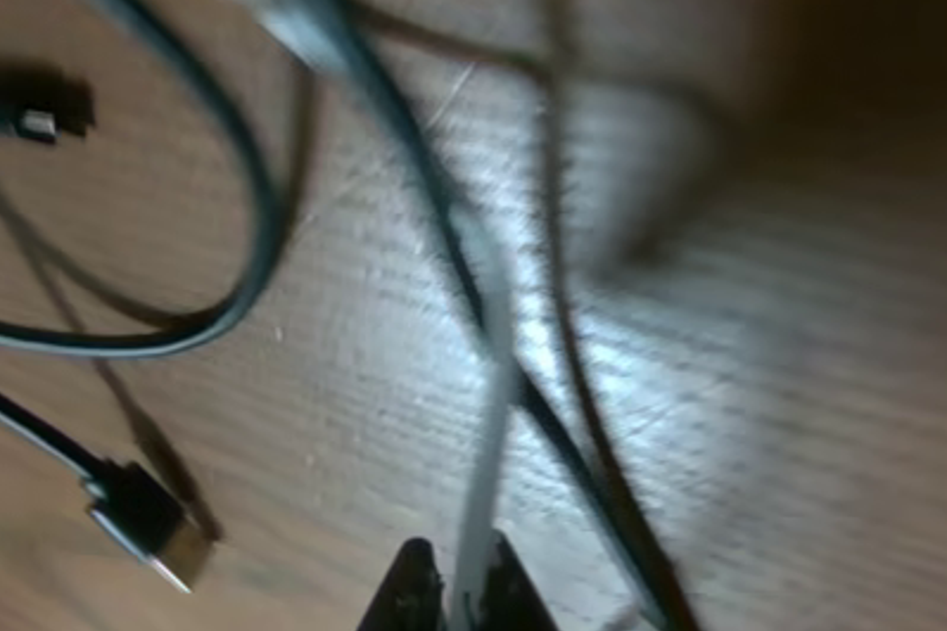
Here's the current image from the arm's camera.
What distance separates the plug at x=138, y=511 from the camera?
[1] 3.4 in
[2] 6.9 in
[2]
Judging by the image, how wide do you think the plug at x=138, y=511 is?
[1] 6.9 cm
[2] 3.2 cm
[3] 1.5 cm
[3]
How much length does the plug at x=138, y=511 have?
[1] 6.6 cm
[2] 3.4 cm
[2]
